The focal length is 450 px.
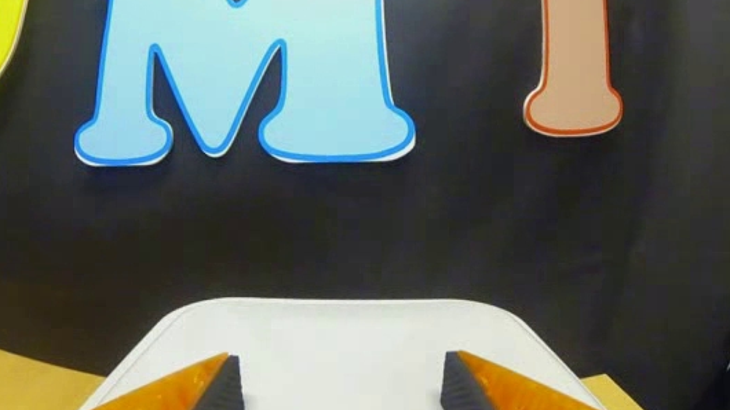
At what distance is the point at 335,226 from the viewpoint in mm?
436

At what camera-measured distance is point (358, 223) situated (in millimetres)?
438

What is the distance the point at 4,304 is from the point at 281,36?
562mm

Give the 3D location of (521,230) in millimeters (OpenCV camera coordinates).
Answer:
(181, 35, 483)

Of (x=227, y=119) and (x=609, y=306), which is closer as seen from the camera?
(x=227, y=119)

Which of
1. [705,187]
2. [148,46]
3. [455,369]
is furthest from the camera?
[705,187]

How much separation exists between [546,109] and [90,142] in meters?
0.49

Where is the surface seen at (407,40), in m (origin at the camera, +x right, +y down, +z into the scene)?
(0.042, -0.177, 0.389)

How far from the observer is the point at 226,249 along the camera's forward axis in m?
0.43

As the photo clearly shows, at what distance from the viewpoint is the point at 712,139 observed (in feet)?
1.47

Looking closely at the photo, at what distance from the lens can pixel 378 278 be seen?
18.24 inches

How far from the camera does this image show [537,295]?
520mm

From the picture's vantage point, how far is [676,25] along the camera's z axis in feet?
1.41

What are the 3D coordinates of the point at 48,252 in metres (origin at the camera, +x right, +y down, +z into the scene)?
(-0.380, 0.073, 0.427)

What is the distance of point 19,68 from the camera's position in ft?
1.22

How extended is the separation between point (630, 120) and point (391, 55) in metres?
0.32

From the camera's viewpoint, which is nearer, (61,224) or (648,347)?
(61,224)

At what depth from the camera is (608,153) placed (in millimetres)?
475

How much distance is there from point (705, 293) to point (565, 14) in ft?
1.60

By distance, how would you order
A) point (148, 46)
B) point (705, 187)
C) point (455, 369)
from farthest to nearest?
1. point (705, 187)
2. point (148, 46)
3. point (455, 369)

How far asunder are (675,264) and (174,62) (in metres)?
0.69

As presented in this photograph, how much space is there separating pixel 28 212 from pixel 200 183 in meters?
0.24

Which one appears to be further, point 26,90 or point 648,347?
point 648,347
